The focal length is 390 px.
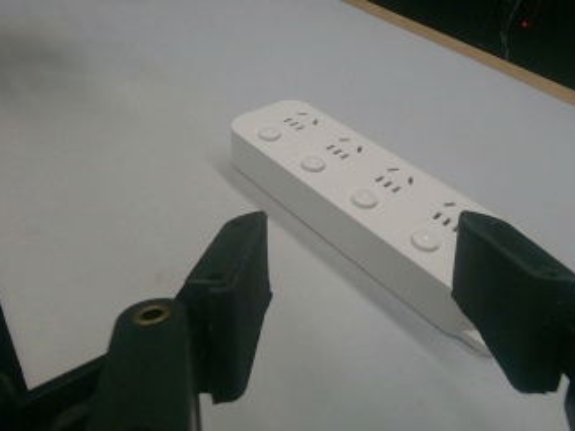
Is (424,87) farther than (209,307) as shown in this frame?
Yes

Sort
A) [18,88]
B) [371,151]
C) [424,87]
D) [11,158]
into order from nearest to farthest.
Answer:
[371,151] < [11,158] < [18,88] < [424,87]

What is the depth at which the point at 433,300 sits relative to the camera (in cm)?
18.9

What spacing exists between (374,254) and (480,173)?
150 mm

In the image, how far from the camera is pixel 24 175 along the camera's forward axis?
10.57 inches

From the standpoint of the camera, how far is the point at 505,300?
0.07 meters

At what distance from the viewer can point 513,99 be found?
1.315 feet

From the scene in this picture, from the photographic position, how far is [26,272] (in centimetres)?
21.3

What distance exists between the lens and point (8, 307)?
19.7cm

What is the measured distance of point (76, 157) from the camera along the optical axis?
285mm

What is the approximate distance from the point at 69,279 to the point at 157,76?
24.1 centimetres

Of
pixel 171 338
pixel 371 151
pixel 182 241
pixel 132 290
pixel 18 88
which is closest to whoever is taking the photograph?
pixel 171 338

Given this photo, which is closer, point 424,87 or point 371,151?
point 371,151

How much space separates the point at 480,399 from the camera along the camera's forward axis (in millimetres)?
172

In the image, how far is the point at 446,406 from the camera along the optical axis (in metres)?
0.17

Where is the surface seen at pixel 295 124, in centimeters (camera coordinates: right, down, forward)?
(0.6, -6.4, 27.5)

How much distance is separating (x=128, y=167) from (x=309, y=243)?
0.14m

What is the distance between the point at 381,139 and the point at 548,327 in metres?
0.28

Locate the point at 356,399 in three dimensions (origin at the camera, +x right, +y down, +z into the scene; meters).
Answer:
(0.031, 0.082, 0.171)

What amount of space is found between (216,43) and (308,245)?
31.7 cm

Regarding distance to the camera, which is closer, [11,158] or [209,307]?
[209,307]

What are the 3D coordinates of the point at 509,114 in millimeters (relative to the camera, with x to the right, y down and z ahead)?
(223, -102, 374)

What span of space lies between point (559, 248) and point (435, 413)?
15.3 centimetres
